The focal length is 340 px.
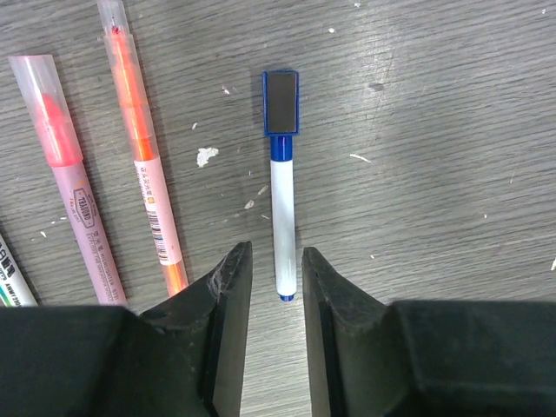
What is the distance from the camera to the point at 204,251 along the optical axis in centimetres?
16.0

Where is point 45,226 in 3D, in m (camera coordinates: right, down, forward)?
(-0.103, 0.007, 0.149)

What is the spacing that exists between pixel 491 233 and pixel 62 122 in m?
0.193

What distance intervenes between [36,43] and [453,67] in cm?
15.4

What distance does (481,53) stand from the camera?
0.425 feet

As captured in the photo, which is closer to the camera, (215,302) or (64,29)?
(215,302)

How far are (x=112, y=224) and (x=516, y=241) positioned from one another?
19.4 centimetres

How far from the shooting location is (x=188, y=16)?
0.119 meters

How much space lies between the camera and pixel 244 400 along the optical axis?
207 mm

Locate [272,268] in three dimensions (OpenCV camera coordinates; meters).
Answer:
(-0.003, 0.029, 0.166)

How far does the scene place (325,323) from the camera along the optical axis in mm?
70

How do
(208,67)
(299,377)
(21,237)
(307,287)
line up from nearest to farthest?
(307,287) < (208,67) < (21,237) < (299,377)

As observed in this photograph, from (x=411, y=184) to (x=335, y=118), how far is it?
0.047 metres

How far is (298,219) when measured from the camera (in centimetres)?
15.6

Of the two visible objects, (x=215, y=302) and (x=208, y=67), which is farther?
(x=208, y=67)

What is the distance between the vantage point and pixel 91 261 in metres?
0.146

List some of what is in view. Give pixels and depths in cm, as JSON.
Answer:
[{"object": "bench", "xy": [434, 174], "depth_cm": 15.0}, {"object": "blue pen", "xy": [283, 208], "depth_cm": 14.5}]

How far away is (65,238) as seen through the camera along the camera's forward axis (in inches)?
6.01
